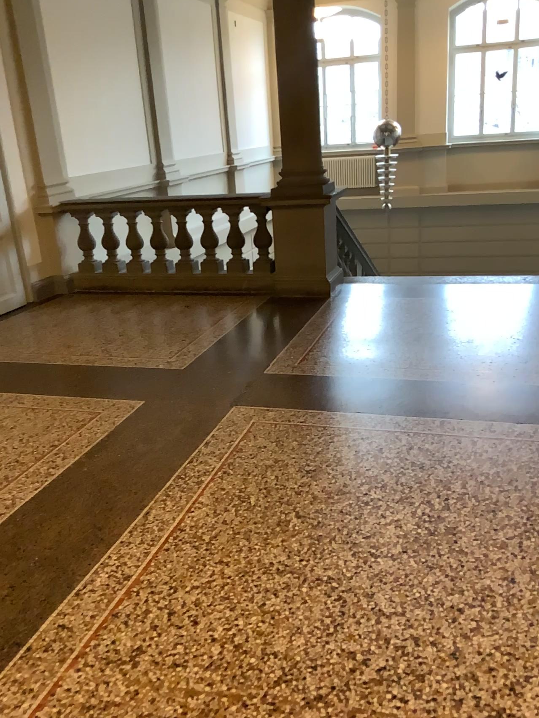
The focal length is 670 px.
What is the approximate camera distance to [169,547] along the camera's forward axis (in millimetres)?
2536

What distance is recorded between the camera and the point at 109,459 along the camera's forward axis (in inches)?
128

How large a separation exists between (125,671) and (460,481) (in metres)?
1.57

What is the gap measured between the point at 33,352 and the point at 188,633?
3.26 meters

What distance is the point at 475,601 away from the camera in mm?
2139

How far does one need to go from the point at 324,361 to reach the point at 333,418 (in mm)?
888

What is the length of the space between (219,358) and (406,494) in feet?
6.77

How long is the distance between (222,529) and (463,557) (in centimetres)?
91

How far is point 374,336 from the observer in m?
4.83

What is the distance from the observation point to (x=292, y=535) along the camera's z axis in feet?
8.42

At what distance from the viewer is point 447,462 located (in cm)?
301

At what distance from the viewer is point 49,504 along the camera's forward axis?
9.54ft

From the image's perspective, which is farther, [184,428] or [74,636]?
[184,428]

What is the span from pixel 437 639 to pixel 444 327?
3.25m

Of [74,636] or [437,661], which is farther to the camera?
[74,636]

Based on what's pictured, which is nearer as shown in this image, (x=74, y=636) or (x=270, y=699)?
(x=270, y=699)

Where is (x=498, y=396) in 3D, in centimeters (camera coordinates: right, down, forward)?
(125, 21, 366)

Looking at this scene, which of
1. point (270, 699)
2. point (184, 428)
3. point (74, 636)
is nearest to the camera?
point (270, 699)

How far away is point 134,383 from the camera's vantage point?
421 centimetres

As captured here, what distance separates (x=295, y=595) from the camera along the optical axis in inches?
87.9

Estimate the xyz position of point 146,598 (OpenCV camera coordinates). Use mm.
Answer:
(-413, 811, 2264)

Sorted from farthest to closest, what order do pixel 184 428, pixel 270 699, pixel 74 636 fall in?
pixel 184 428 > pixel 74 636 > pixel 270 699

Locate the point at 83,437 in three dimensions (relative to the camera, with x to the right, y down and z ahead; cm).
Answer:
(-97, 41, 353)
